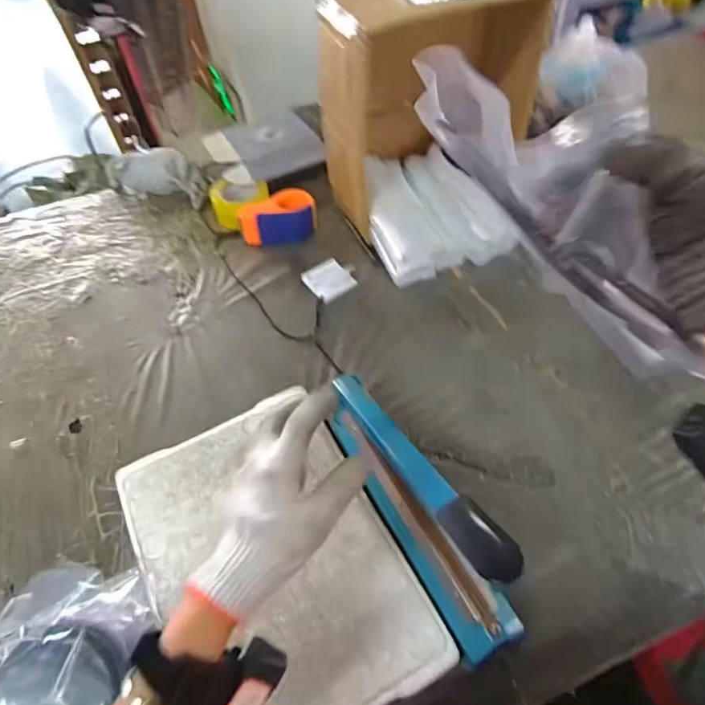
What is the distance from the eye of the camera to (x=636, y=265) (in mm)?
286

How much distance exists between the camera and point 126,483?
2.223 ft

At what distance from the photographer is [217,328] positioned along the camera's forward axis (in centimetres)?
90.8

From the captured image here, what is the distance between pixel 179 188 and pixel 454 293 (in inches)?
26.03

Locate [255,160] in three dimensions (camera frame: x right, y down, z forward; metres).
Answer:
(-0.212, -0.419, 1.105)

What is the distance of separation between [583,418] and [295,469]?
1.805 feet

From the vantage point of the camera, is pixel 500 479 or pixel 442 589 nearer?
pixel 442 589

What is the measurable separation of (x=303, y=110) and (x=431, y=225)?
450 mm

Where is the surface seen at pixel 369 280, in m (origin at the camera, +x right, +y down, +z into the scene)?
(0.032, -0.134, 0.941)

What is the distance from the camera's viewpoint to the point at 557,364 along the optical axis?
0.82 m

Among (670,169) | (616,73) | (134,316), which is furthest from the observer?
(616,73)

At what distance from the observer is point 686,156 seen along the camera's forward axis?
9.60 inches

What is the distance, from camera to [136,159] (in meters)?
1.12

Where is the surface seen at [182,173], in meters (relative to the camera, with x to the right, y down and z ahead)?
(-0.378, -0.397, 1.121)

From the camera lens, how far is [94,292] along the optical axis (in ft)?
3.21

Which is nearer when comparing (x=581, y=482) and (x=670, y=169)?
(x=670, y=169)

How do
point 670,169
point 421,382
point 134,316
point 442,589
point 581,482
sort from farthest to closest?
point 134,316, point 421,382, point 581,482, point 442,589, point 670,169

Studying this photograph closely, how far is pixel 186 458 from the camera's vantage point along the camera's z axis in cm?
69.2

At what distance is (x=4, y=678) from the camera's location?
526 mm

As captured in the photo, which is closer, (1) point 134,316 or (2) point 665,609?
(2) point 665,609

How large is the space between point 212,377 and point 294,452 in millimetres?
526

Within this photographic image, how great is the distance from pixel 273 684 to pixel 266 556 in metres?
0.10

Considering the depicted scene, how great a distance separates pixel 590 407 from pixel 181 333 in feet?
2.27
